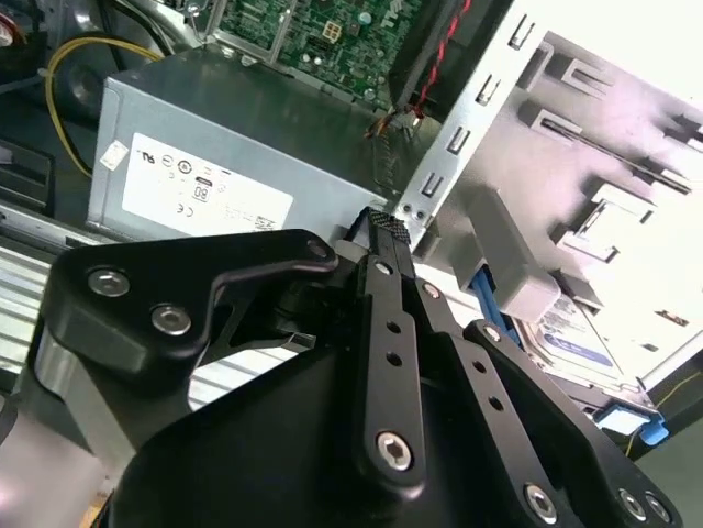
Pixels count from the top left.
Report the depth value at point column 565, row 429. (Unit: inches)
3.6in.
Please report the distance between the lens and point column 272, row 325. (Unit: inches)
4.2in.
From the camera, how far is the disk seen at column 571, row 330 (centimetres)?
32.9cm.
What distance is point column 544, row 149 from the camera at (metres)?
0.347m.
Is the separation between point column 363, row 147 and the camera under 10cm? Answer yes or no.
No.
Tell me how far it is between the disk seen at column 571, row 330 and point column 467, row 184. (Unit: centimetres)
14.1cm.
